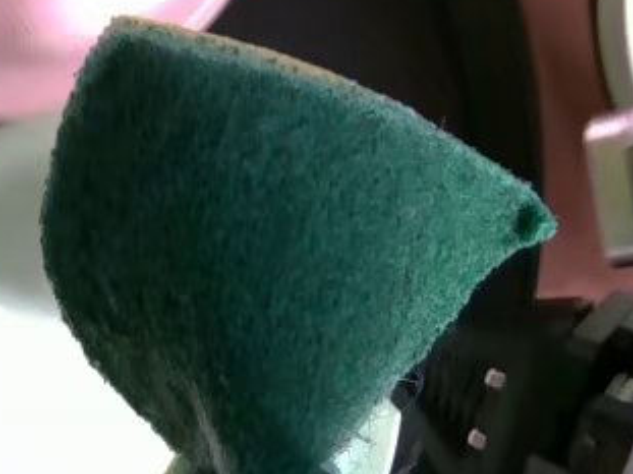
> Depth estimate for point column 526, row 407, please. In m, please. No need to be exact. Answer in JSON.
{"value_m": 0.18}
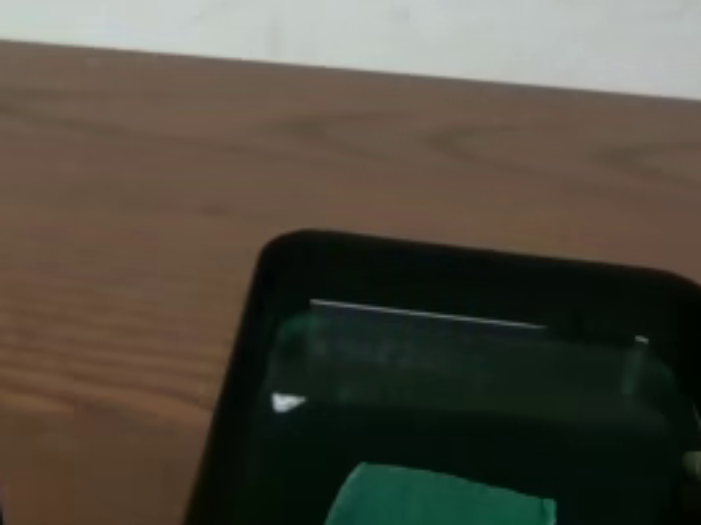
> Depth estimate for point column 150, row 313, please. In m, please. No need to be exact. Answer in JSON.
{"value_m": 0.38}
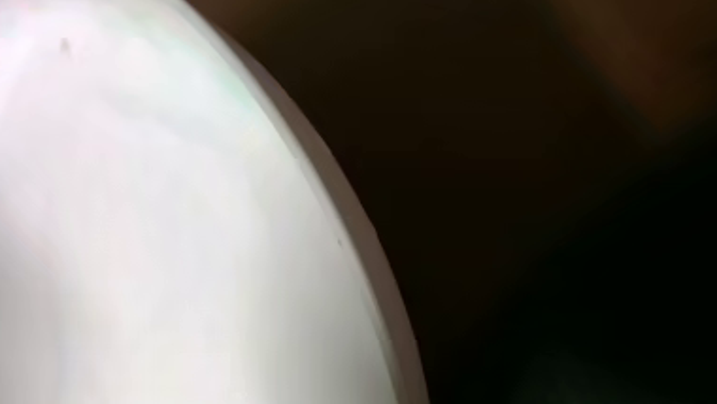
> Depth estimate for point column 538, row 384, please. In m, please. No need to be exact. Answer in JSON.
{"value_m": 0.17}
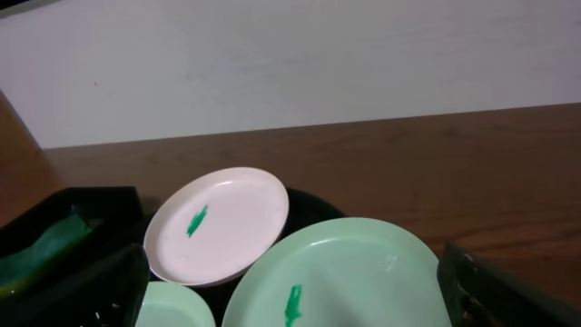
> Depth estimate for point column 267, row 279, please. In m, please. No need to be exact. Answer in JSON.
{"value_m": 0.29}
